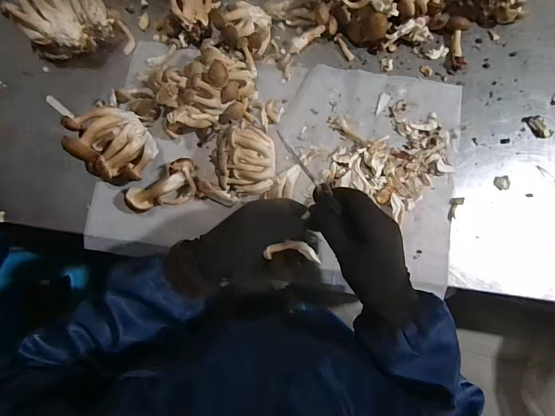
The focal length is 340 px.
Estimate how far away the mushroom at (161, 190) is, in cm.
45.6
